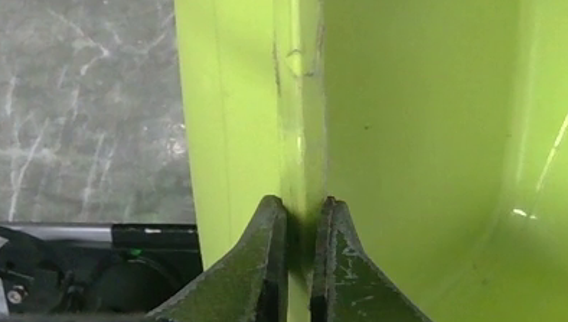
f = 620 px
> Does the gap between the lens and the surface at <551, 178> exceed 23 centimeters? Reply YES or NO.
YES
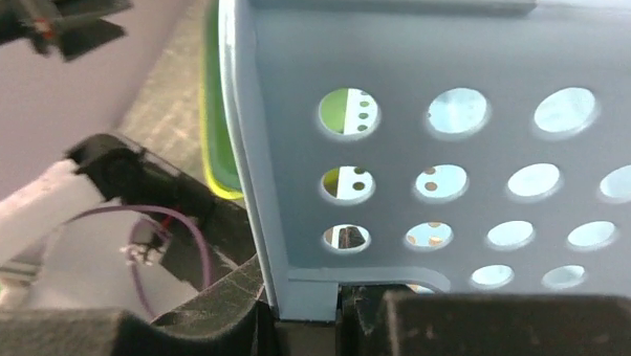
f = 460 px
> Does the gap between the lens and the surface at <60, 284> exceed 40 centimeters? Reply YES or NO.
YES
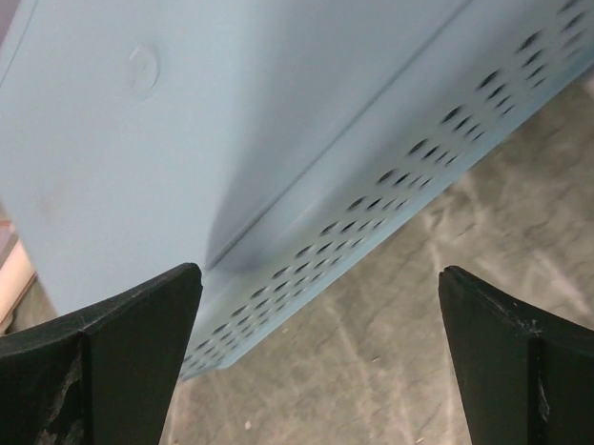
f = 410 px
> Does the gap between the lens and the surface at <49, 350> exceed 20 centimeters? Reply YES or NO.
NO
